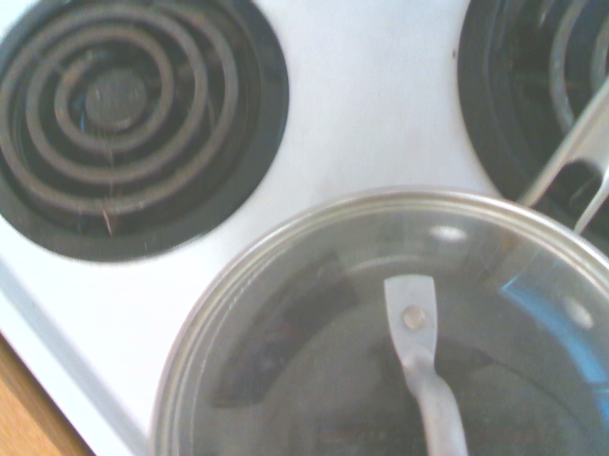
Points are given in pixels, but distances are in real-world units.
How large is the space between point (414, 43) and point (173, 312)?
0.627ft

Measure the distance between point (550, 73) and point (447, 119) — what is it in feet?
0.173

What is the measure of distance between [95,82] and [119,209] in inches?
3.02

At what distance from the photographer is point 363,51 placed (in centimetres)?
31.4

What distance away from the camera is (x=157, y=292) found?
0.301 meters

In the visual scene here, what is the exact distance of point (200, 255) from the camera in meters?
0.302

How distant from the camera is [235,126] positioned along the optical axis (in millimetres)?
308

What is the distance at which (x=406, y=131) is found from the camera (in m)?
0.303

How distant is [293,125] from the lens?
31.0 cm

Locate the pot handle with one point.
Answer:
(573, 153)

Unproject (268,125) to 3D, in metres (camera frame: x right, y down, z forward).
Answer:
(-0.020, -0.052, 0.308)

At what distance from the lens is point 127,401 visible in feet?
0.955

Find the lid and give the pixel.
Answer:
(315,314)

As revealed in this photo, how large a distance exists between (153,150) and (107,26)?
7.9 cm

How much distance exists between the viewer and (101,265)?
1.005ft

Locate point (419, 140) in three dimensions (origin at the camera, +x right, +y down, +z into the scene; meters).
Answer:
(0.059, -0.043, 0.301)
